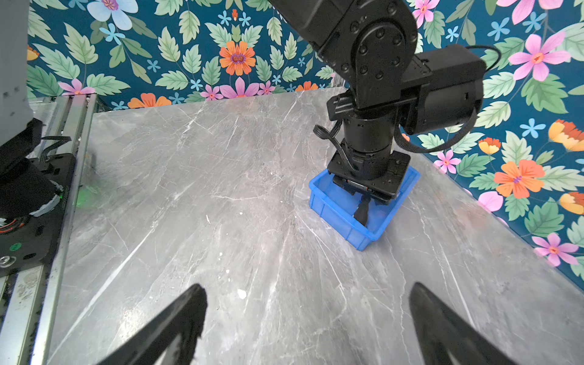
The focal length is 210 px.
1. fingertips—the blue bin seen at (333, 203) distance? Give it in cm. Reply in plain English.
24 centimeters in a straight line.
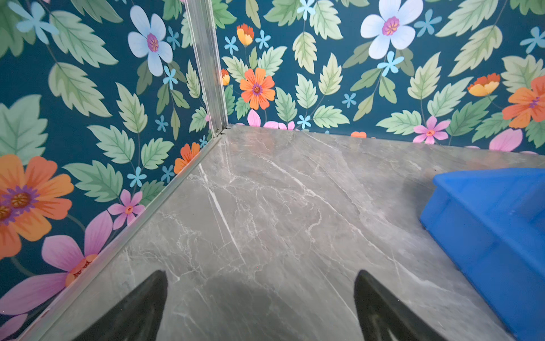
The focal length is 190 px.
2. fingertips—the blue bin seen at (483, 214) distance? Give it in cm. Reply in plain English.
21 centimeters in a straight line.
